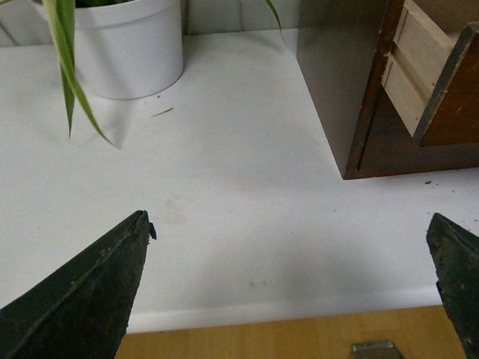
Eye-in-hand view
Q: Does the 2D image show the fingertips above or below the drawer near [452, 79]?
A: below
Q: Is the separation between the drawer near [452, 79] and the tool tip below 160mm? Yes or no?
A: yes
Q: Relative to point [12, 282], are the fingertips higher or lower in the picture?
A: higher
